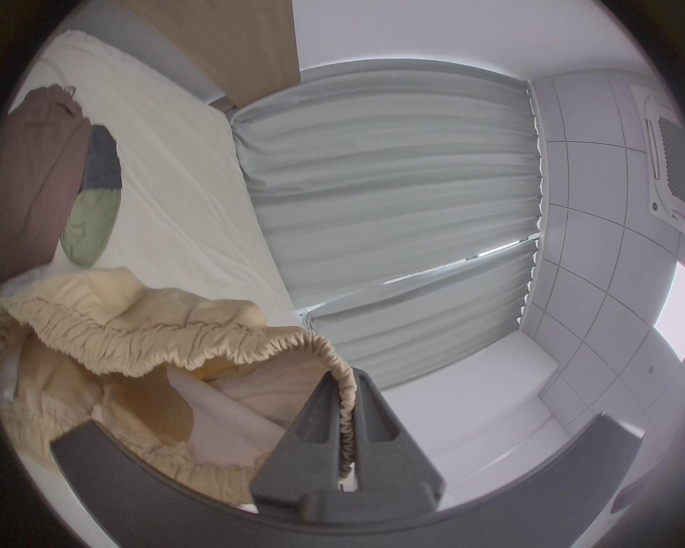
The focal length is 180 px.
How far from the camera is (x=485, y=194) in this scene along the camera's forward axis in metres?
1.146

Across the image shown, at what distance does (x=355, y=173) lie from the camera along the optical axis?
103.4cm

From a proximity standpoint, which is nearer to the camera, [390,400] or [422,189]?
[422,189]

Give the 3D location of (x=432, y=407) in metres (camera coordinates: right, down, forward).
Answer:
(0.964, 1.418, 1.593)

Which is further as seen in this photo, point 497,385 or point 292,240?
point 497,385

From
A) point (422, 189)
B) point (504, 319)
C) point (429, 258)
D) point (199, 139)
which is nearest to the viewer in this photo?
point (199, 139)

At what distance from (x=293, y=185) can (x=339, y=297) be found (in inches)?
32.67

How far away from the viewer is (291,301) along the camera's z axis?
129.7cm

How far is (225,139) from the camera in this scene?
29.00 inches

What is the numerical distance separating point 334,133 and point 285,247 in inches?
30.27

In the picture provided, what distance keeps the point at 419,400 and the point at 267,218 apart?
2.253 metres

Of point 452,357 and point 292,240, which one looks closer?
point 292,240

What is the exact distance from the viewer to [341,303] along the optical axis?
140.0 cm

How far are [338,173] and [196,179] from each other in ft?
2.505

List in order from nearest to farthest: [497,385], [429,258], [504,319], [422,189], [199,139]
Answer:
[199,139], [422,189], [429,258], [497,385], [504,319]

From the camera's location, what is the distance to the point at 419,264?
1.334m

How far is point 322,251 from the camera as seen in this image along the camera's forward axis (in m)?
1.216

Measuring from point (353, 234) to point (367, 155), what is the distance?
0.499 meters

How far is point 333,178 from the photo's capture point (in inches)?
40.85

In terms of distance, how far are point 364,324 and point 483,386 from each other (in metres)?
1.650

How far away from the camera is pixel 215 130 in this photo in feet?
2.088

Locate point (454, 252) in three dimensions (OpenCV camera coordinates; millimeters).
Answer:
(892, -178, 1328)

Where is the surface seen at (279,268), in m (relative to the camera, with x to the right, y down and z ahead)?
(-0.435, -0.042, 1.238)
